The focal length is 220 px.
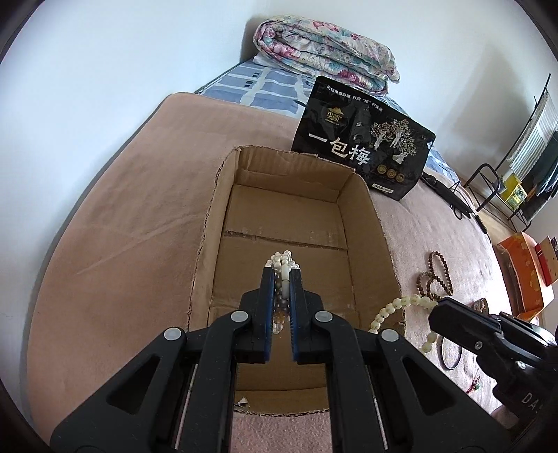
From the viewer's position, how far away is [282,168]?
0.269 meters

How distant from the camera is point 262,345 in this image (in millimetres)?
67

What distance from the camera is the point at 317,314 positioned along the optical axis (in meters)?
0.079

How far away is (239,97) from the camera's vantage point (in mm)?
510

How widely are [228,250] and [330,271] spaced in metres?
0.115

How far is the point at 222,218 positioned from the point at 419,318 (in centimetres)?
28.6

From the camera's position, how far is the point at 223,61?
62.1cm

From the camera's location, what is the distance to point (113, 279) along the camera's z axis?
6.46 inches

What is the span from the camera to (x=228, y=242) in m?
0.226

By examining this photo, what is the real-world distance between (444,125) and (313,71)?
1344mm

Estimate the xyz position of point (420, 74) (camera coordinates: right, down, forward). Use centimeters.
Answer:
(103.2, -107.4, 105.4)

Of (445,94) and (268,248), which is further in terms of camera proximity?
(445,94)

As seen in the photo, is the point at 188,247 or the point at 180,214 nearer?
the point at 188,247

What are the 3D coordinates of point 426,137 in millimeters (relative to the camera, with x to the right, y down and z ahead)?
(255, -144, 290)

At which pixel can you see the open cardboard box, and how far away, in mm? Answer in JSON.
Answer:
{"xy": [381, 243], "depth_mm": 210}

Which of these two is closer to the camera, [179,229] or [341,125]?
[179,229]

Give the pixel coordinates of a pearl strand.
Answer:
[284, 261]

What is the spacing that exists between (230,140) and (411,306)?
0.383m

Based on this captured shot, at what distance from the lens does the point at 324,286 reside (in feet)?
0.730
